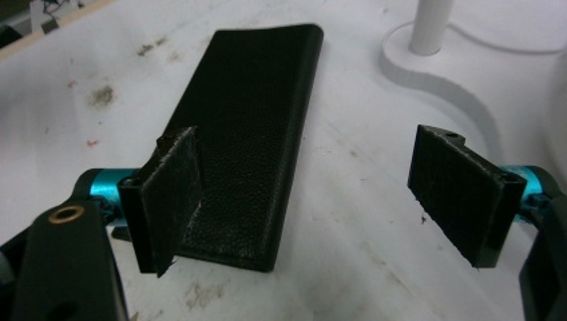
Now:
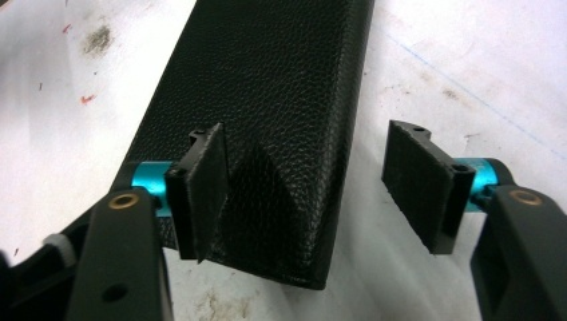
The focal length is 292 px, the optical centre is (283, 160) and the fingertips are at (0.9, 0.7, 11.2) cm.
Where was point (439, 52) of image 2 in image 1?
[348, 127]
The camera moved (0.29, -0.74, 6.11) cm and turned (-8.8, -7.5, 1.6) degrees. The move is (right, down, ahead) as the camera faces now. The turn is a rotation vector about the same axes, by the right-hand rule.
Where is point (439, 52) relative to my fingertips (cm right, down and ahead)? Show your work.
Same point in image 1: (348, 127)
Lens distortion: small
Without the rotation = (348, 127) rotated by (8.8, 7.5, -1.6) degrees = (391, 76)
Parallax in x = 391 - 439 = -48 px
Pixels from centre = 391 - 283 = 108 px
Depth = (focal length × move right - pixels from centre × move ahead) / parallax = (292 × 0.29 - 108 × 6.11) / (-48) = (84.68 - 659.88) / (-48) = -575.2 / (-48) = 12.0 cm
Right of the camera = (x - centre x) × depth / focal length = (439 - 283) × 12.0 / 292 = 6.4 cm
Down from the camera = (y - centre y) × depth / focal length = (52 - 160) × 12.0 / 292 = -4.4 cm
From the fingertips = (right, down, depth) - fingertips = (6.4, -4.4, 12.0) - (0.9, 0.7, 11.2) = (5.5, -5.1, 0.8) cm
Between the fingers? no
